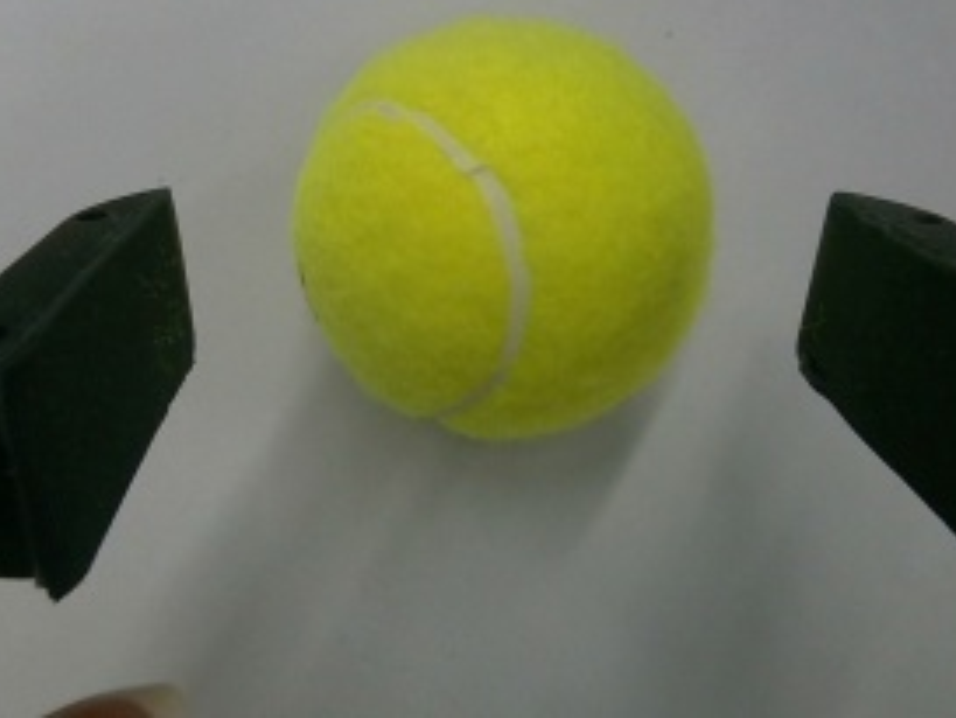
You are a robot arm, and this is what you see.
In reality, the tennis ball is 6.0 centimeters wide.
